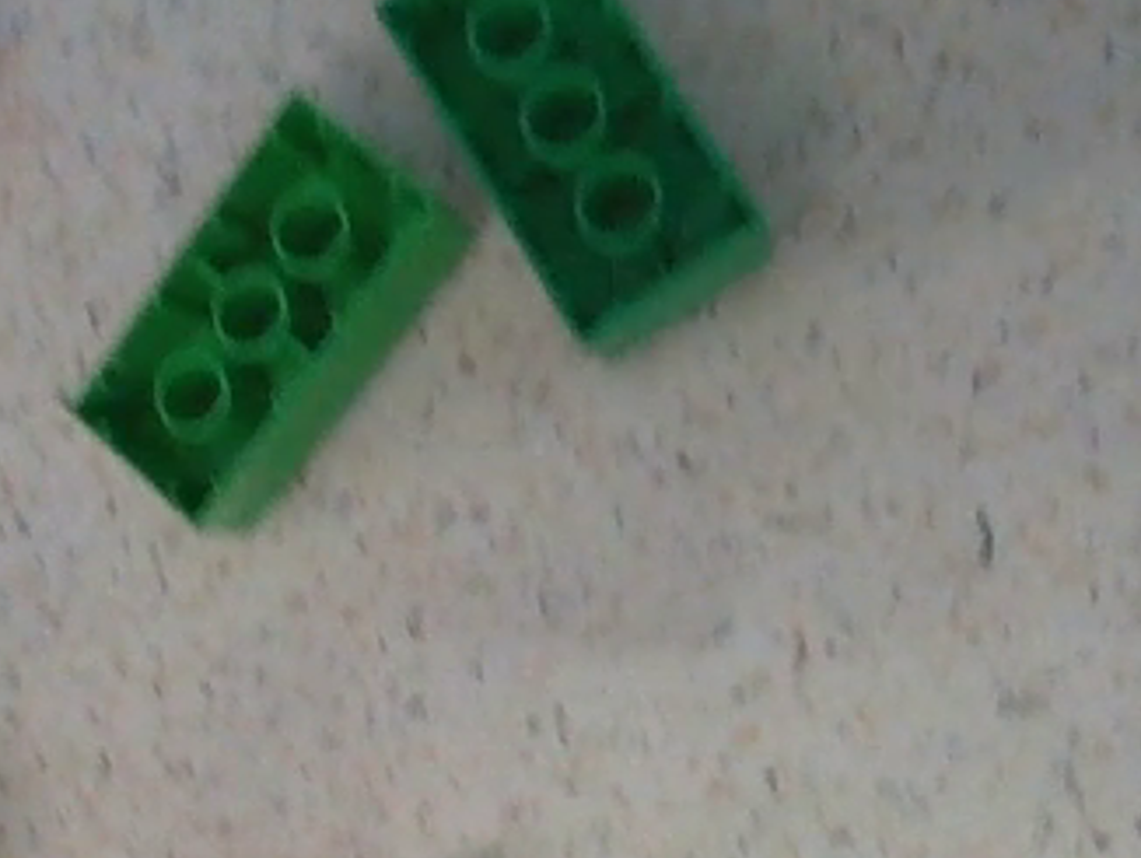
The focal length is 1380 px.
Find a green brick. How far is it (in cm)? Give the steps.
Position in the image: (579, 117)
Edge pixels: (485, 181), (660, 65)
Span in pixels = sqrt((660 - 485)^2 + (181 - 65)^2) = 210 px
True span ≈ 3.1 cm
Distance = focal length * true span / span in pixels = 1380 * 3.1 / 210 = 20.4 cm
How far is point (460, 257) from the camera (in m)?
0.23
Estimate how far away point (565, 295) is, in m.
0.20
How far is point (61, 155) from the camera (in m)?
0.25
